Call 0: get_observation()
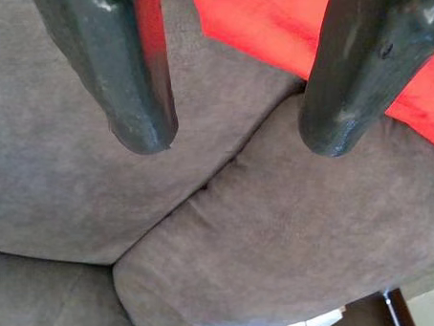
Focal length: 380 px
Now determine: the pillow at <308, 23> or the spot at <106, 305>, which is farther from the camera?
the spot at <106, 305>
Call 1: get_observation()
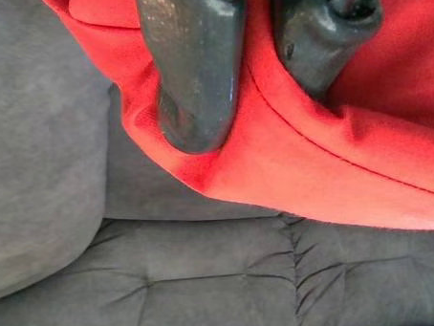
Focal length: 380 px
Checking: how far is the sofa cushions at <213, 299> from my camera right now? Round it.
around 0.84 metres
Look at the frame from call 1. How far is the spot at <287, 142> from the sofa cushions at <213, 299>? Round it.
around 0.83 metres
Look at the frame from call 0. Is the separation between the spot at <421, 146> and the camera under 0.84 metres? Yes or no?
yes
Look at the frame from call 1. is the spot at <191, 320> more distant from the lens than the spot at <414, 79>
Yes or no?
yes
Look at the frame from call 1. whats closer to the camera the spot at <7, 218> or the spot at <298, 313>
the spot at <7, 218>
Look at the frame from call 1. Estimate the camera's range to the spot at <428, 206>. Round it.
around 0.08 metres
